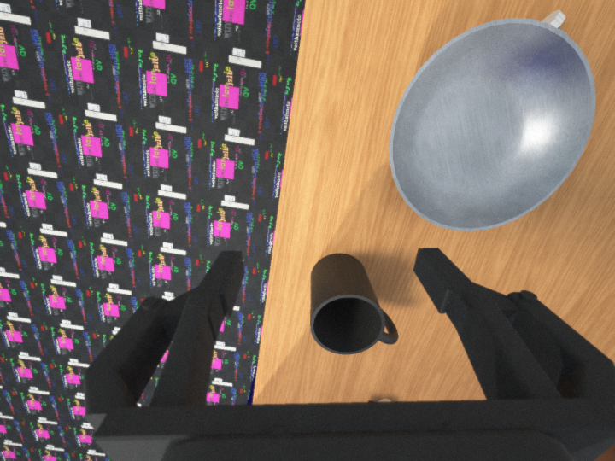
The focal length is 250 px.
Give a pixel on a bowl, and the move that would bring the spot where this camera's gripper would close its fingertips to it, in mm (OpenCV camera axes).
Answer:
(492, 124), offset (164, -114, 121)

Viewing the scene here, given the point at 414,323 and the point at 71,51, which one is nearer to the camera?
the point at 414,323

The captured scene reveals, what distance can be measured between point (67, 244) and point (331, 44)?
1423mm

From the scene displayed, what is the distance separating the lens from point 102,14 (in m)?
0.833

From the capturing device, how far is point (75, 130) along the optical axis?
95.7cm

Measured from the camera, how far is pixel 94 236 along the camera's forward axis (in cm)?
110.6

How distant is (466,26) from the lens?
0.711 feet

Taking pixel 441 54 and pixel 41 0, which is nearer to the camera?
pixel 441 54

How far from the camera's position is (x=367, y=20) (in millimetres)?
216

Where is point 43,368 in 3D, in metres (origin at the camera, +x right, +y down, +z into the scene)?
(-1.431, 0.749, 1.379)

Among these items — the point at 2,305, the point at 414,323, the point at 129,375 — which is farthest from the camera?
the point at 2,305

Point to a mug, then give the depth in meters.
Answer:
(346,314), 0.286 meters

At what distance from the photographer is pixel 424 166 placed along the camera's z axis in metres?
0.253

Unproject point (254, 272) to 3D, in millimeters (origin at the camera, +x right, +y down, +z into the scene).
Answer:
(-243, 193, 1158)

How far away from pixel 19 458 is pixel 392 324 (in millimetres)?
2776

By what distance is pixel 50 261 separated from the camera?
45.36 inches

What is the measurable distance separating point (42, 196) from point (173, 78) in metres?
0.754

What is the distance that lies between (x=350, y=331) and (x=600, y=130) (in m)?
0.310

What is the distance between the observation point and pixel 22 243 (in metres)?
1.123
